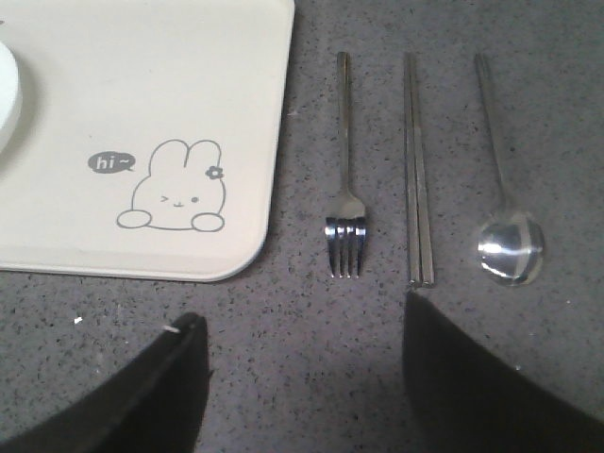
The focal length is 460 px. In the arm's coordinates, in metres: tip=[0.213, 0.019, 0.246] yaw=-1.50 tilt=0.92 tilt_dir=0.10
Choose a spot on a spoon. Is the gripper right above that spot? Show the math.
Spoon: at (512, 243)
Spot straight below the gripper: (322, 426)
Gap right in the picture ≈ 0.115 m
Gap up in the picture ≈ 0.097 m
Picture right, in the arm's axes = (cos(yaw), sin(yaw)) = (cos(-1.50), sin(-1.50)) = (0.071, -0.997)
Picture up, in the arm's axes = (-sin(yaw), cos(yaw)) = (0.997, 0.071)
Move = gap right × picture right + gap up × picture up = 0.115 × (0.071, -0.997) + 0.097 × (0.997, 0.071) = (0.105, -0.108) m
Target = tip + move = (0.213, 0.019) + (0.105, -0.108) = (0.318, -0.089) m
Length of the move = √(0.105² + (-0.108)²) = 0.151 m
Lined up (within 0.02 m)? 0.151 ≥ 0.02, so no
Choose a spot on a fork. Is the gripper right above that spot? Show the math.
Fork: at (344, 222)
Spot straight below the gripper: (322, 426)
Gap right in the picture ≈ 0.018 m
Gap up in the picture ≈ 0.113 m
Picture right, in the arm's axes = (cos(yaw), sin(yaw)) = (cos(-1.50), sin(-1.50)) = (0.071, -0.997)
Picture up, in the arm's axes = (-sin(yaw), cos(yaw)) = (0.997, 0.071)
Move = gap right × picture right + gap up × picture up = 0.018 × (0.071, -0.997) + 0.113 × (0.997, 0.071) = (0.114, -0.010) m
Target = tip + move = (0.213, 0.019) + (0.114, -0.010) = (0.327, 0.009) m
Length of the move = √(0.114² + (-0.010)²) = 0.114 m
Lined up (within 0.02 m)? 0.114 ≥ 0.02, so no
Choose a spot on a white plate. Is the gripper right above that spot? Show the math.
White plate: at (137, 165)
Spot straight below the gripper: (322, 426)
Gap right in the picture ≈ -0.119 m
Gap up in the picture ≈ 0.162 m
Picture right, in the arm's axes = (cos(yaw), sin(yaw)) = (cos(-1.50), sin(-1.50)) = (0.071, -0.997)
Picture up, in the arm's axes = (-sin(yaw), cos(yaw)) = (0.997, 0.071)
Move = gap right × picture right + gap up × picture up = -0.119 × (0.071, -0.997) + 0.162 × (0.997, 0.071) = (0.153, 0.130) m
Target = tip + move = (0.213, 0.019) + (0.153, 0.130) = (0.366, 0.149) m
Length of the move = √(0.153² + 0.130²) = 0.201 m
Lined up (within 0.02 m)? 0.201 ≥ 0.02, so no
